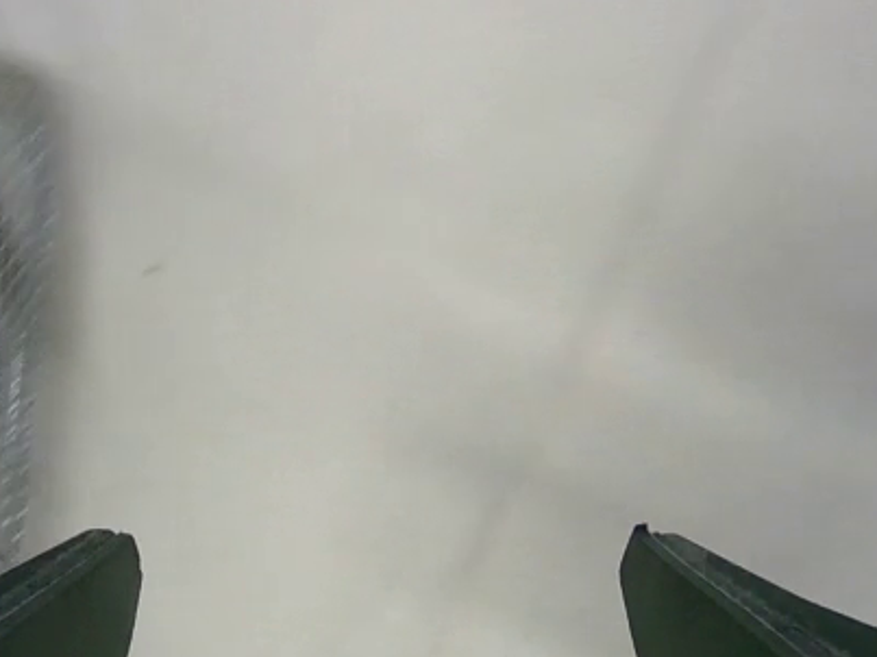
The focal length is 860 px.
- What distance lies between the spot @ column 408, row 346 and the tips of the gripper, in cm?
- 14.2cm
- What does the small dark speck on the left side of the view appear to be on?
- The small dark speck appears to be on the pale surface.
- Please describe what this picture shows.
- The picture shows a blurry, pale, mostly empty surface with soft shadows, a shiny greyish object partly visible at the left edge, and two dark gripper fingers at the lower corners.
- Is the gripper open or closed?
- The gripper is open, as its two jaws are wide apart.
